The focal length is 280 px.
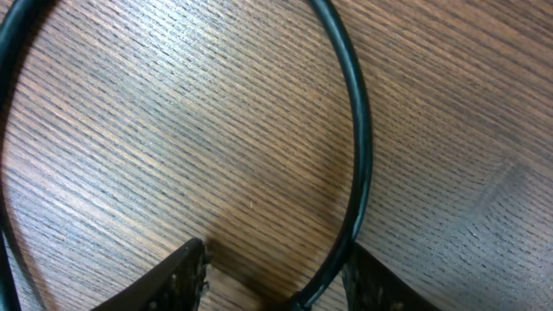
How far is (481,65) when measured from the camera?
8.8cm

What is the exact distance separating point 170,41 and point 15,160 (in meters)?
0.071

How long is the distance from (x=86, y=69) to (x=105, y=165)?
0.033 meters

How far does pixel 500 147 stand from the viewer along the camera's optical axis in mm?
91

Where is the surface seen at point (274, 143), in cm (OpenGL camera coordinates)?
(-0.1, 0.4, -9.4)

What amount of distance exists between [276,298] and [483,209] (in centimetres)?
7.9

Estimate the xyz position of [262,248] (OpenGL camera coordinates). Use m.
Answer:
(-0.005, -0.033, -0.100)

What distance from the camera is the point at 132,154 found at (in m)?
0.097

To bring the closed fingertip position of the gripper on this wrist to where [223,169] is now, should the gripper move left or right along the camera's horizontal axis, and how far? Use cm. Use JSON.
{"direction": "left", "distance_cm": 1.7}

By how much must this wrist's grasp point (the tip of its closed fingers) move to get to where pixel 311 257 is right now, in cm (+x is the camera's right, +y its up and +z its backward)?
(1.3, -0.2, -0.5)

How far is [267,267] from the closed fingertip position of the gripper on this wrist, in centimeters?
0.9

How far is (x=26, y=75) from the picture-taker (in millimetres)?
95

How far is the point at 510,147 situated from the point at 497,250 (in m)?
0.036

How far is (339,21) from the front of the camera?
0.280ft

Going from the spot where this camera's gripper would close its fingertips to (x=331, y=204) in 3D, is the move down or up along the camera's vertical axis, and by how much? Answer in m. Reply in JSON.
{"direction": "up", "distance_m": 0.017}

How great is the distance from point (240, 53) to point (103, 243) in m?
0.085

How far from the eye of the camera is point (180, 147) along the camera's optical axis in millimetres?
96

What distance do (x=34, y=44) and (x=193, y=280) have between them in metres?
0.094

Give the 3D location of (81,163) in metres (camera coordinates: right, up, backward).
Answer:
(-0.069, -0.003, -0.099)

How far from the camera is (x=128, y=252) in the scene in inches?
4.06

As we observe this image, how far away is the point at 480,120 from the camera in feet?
0.296

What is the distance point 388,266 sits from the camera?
0.326 ft
